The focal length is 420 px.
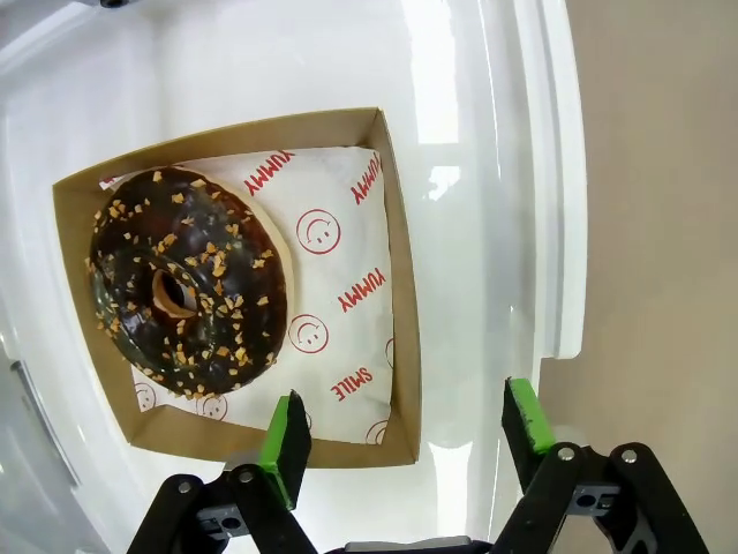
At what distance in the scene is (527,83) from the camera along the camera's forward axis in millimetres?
124

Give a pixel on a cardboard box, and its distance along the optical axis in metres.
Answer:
(398,290), 0.156 metres

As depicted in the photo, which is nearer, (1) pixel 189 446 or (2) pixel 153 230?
(2) pixel 153 230

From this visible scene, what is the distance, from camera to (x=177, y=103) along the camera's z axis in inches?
5.92

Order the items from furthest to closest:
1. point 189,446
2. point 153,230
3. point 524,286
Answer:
point 189,446 > point 524,286 > point 153,230

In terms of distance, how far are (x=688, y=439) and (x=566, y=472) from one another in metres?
0.176

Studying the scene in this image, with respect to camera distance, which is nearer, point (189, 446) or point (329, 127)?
point (329, 127)

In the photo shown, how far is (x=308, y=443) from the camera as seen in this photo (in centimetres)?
14.1

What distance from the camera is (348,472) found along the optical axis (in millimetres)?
197

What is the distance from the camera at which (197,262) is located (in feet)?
0.433

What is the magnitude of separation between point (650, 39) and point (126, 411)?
30.0cm

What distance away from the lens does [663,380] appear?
17.4 centimetres

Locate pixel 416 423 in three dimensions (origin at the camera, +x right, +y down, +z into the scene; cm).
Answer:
(1.9, 5.4, 15.3)

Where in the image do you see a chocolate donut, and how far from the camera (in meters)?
(186, 283), 0.135 meters

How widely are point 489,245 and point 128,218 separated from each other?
13.5cm

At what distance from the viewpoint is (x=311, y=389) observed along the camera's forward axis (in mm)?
180

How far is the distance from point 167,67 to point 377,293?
131 millimetres

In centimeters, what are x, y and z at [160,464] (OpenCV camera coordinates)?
(-12.7, 11.2, 21.8)

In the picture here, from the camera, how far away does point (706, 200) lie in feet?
0.482
